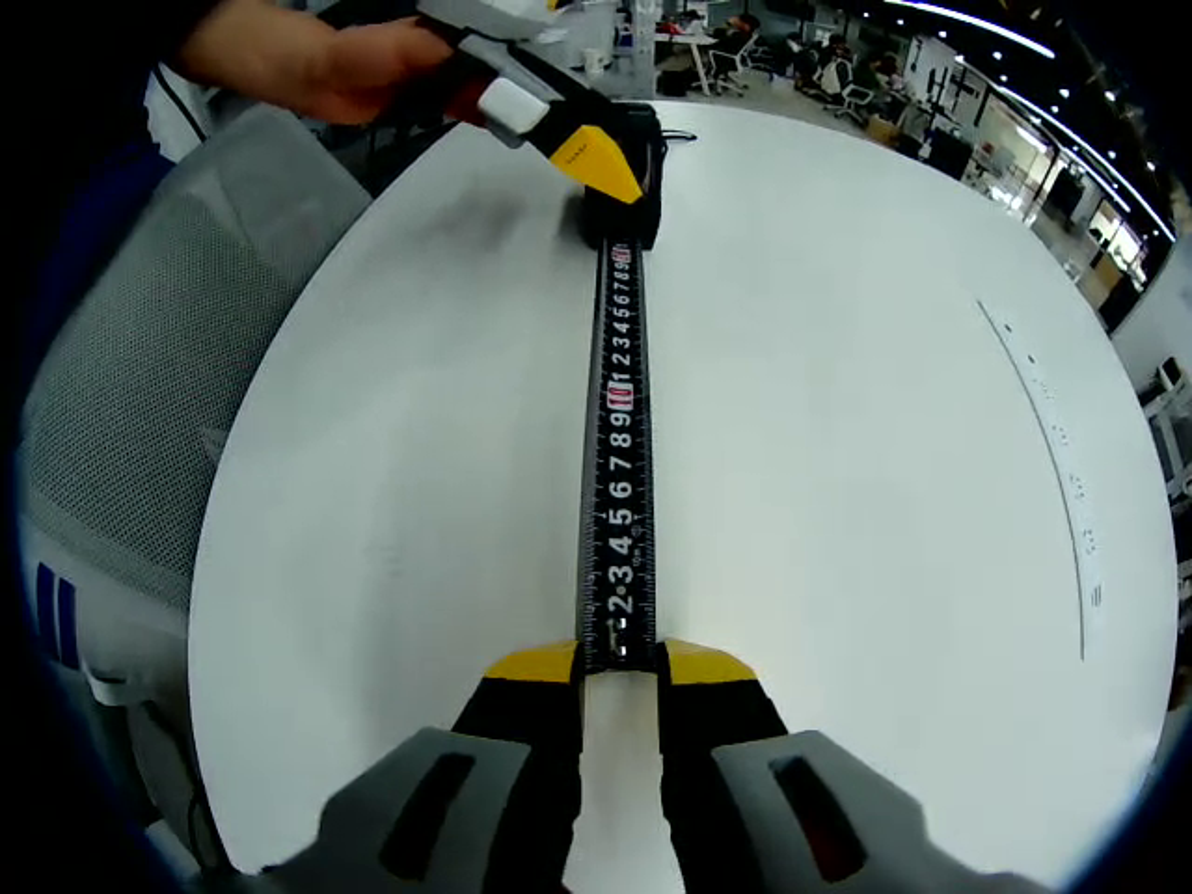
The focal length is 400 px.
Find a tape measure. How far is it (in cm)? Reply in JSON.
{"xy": [619, 632], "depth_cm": 11.2}
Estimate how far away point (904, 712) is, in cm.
10.4
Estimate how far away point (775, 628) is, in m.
0.127
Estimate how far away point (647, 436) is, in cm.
14.3
